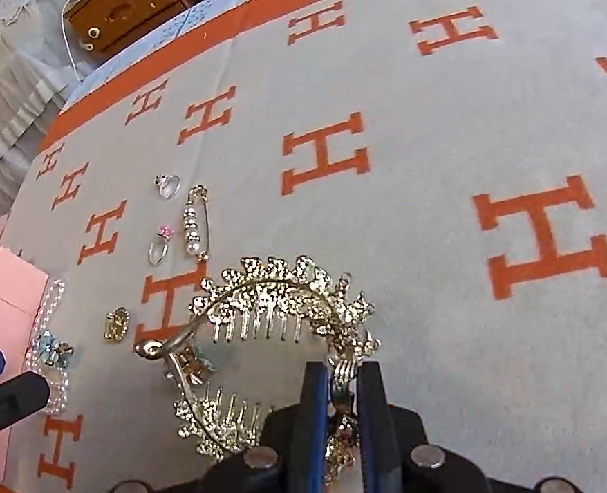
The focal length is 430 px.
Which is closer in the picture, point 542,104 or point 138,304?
point 542,104

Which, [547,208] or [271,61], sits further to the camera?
[271,61]

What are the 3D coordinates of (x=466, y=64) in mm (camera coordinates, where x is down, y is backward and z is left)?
(-97, -197, -84)

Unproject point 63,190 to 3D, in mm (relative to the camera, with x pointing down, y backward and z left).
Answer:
(-55, -360, 232)

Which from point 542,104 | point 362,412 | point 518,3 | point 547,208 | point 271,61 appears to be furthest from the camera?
point 271,61

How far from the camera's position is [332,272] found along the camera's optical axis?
0.559ft

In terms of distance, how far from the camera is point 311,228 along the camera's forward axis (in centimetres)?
18.7

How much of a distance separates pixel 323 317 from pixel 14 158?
1.68 meters

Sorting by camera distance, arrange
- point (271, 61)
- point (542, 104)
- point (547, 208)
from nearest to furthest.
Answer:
point (547, 208) < point (542, 104) < point (271, 61)

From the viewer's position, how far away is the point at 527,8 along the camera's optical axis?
20.0 cm

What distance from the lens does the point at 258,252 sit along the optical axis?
195 millimetres

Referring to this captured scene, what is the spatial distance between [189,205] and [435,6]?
0.20m

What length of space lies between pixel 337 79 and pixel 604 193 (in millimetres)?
163

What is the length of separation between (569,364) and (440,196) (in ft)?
0.28

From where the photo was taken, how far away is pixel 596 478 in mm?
88

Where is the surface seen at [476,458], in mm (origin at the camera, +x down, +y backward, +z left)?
(65, -110, -52)

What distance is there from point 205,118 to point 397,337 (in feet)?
0.70

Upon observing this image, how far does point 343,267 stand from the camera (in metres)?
0.17

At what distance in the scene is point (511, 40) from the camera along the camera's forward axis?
0.630 ft

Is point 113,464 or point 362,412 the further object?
point 113,464

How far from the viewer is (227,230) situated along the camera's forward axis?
0.699 feet

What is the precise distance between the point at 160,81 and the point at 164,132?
100 millimetres

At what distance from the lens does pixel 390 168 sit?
0.18 metres
